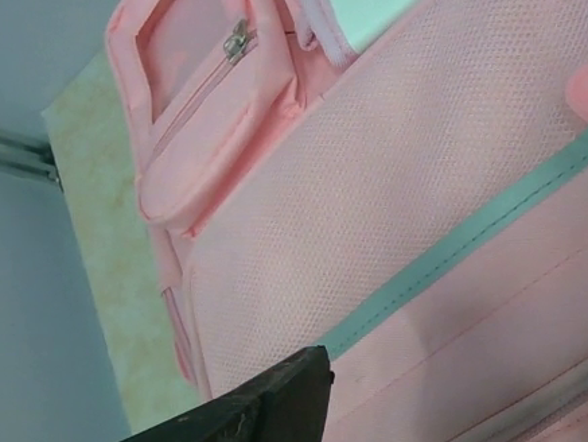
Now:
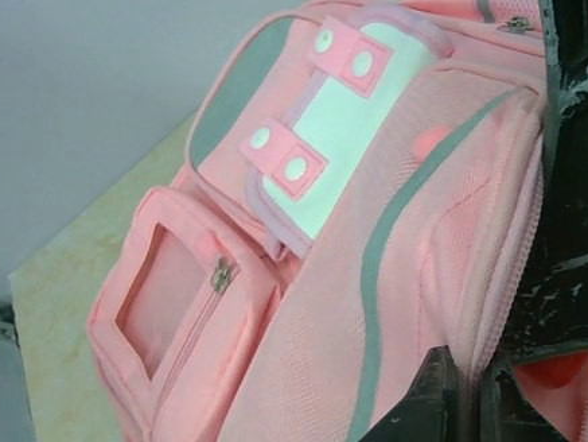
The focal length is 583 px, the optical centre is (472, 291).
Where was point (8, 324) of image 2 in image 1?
[50, 165]
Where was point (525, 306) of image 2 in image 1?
moved
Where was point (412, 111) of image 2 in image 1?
out of view
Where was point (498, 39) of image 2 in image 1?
out of view
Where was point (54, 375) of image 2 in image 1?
[100, 223]
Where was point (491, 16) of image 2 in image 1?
out of view
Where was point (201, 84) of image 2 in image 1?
out of view
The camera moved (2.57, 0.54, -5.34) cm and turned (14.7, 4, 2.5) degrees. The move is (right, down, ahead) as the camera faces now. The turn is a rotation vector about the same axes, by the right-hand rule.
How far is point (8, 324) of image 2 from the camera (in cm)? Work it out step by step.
In image 1: (50, 165)
Lens distortion: too large to triangulate
Depth ≈ 62.2 cm
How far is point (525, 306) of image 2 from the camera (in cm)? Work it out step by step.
In image 1: it moved, so can't triangulate
Depth ≈ 16.4 cm
